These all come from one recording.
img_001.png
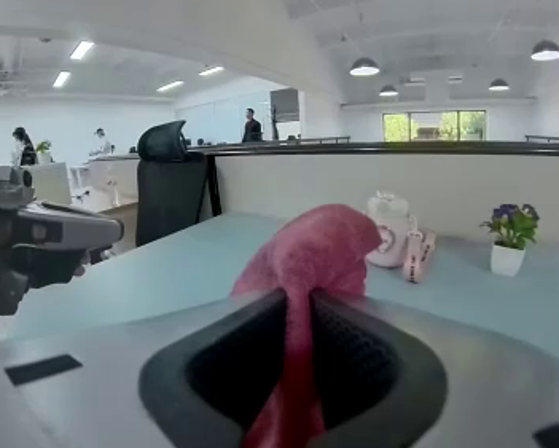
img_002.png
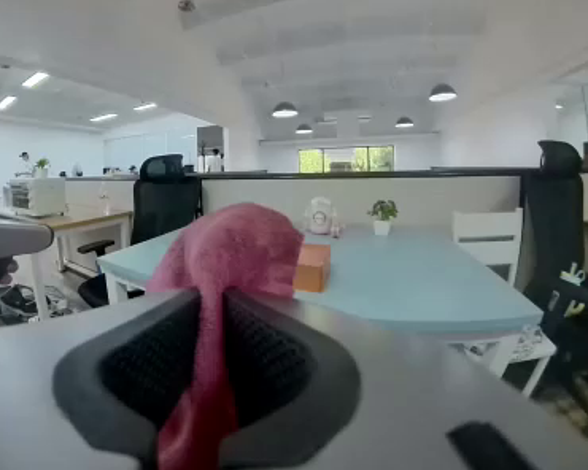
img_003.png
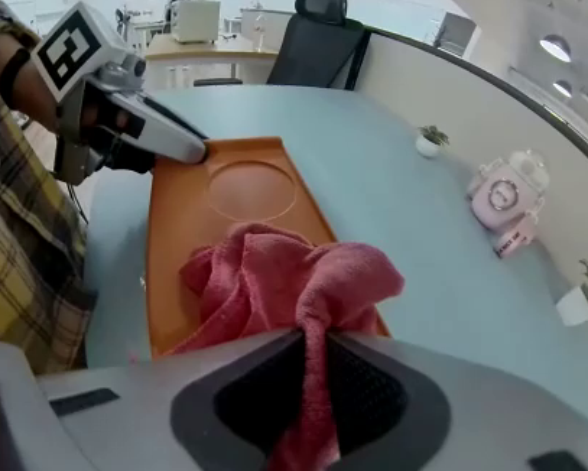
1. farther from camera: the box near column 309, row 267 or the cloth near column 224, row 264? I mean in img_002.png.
the box
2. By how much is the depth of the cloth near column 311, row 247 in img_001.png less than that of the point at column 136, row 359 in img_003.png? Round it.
4 cm
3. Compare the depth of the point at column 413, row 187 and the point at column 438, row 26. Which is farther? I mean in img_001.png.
the point at column 438, row 26
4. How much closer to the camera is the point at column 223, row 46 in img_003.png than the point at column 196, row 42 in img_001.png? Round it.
161 cm
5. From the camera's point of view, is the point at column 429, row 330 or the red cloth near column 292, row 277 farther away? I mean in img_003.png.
the point at column 429, row 330
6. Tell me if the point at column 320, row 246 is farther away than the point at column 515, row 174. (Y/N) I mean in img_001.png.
N
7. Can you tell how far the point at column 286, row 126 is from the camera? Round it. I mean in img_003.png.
around 43 cm
